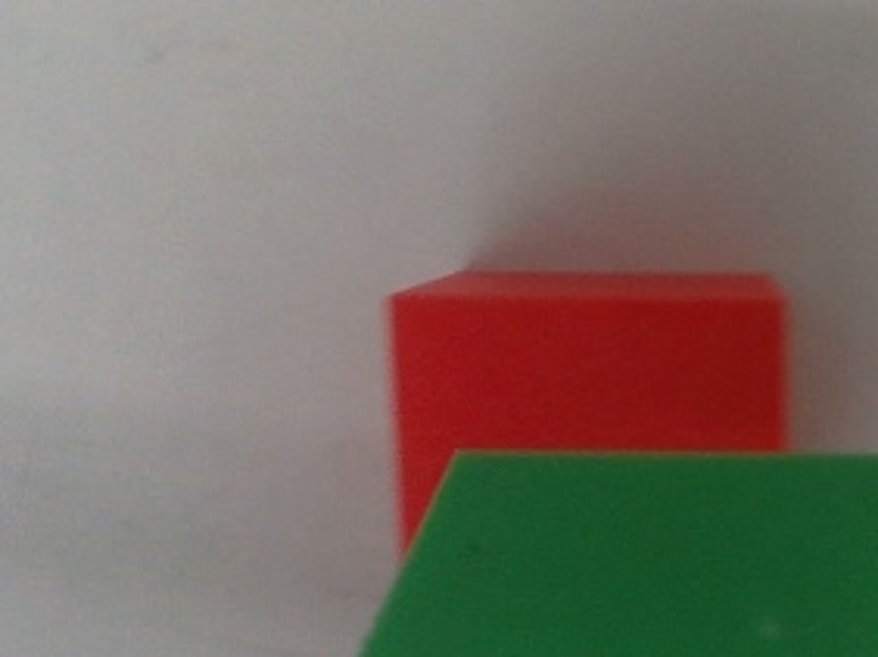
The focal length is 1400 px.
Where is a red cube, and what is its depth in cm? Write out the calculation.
Location: (590, 381)
Edges: (394, 415), (789, 397)
Apparent size = sqrt((789 - 394)**2 + (415 - 397)**2) = 395 px
True size ~ 5.1 cm
Distance = focal length * true size / apparent size = 1400 * 5.1 / 395 = 18.1 cm
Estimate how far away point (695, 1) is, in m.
0.21
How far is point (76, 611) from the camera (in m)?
0.23
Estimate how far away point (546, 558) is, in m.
0.11
